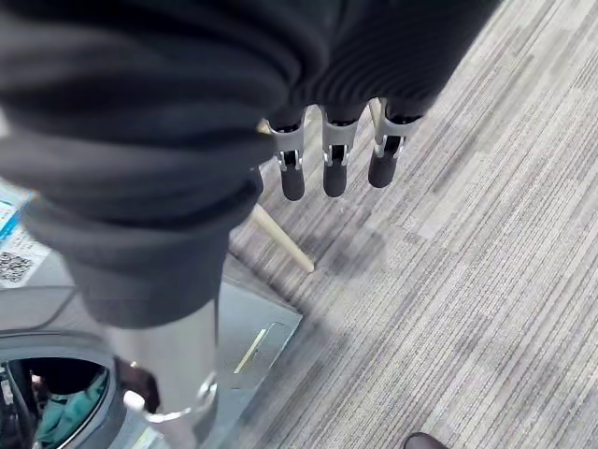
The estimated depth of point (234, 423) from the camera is 58.6 cm.
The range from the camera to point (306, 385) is 57.1 cm.
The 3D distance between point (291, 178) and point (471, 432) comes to 53.3 cm.
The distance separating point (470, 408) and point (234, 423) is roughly 42.3 cm.
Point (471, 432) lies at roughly 45.8 cm from the camera.
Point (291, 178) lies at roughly 15.6 cm from the camera.
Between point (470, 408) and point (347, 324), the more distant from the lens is point (347, 324).
